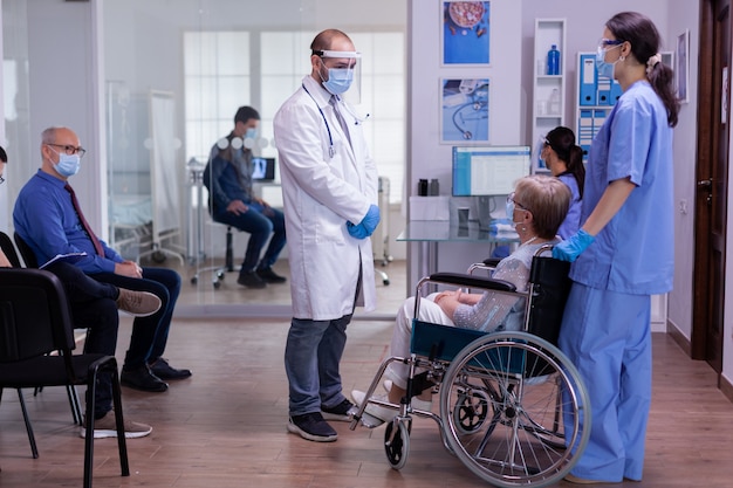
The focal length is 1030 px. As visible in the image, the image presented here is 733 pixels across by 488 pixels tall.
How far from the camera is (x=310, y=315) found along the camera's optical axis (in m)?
3.59

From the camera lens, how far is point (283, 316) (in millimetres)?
6211

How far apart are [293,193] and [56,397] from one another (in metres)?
1.49

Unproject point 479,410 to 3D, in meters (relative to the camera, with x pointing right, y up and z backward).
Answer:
(0.42, -0.62, -3.83)

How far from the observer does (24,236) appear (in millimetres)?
3930

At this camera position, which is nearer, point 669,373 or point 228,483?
point 228,483

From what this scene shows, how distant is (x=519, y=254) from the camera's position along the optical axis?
10.5 ft

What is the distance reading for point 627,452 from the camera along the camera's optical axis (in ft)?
10.6

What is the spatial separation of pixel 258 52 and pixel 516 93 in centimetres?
154

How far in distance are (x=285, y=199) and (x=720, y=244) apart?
2.24 meters

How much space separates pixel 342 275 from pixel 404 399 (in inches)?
22.7

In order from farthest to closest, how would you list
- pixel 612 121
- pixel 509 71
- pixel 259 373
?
pixel 509 71, pixel 259 373, pixel 612 121

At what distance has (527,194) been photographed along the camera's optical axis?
323 cm

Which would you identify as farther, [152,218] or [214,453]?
[152,218]

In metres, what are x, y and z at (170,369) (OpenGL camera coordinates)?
(-0.88, -0.56, -4.62)

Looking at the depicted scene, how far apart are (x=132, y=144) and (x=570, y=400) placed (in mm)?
3862

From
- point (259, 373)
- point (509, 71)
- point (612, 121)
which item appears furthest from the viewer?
point (509, 71)

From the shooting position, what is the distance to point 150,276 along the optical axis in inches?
177

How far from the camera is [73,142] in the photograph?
405cm

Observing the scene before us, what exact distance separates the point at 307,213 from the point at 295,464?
0.85 meters

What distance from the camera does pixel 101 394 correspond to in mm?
3762

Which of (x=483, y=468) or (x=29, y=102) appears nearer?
(x=483, y=468)

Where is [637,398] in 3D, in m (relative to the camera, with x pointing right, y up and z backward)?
(0.84, -0.48, -3.18)
